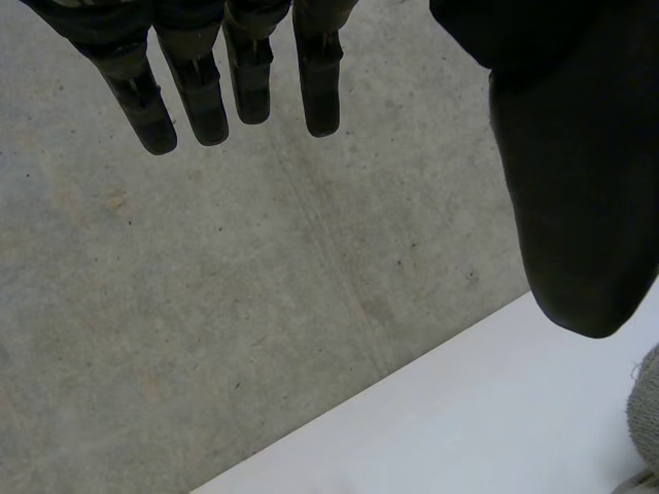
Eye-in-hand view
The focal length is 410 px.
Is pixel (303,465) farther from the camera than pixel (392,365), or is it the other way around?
Pixel (392,365).
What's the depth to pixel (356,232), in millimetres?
649mm.
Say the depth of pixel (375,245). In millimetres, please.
655mm.
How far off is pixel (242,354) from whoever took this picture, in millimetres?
588mm.
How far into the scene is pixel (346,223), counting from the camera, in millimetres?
645mm.
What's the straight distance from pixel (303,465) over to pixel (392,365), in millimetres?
213mm.
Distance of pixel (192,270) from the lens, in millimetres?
580mm.
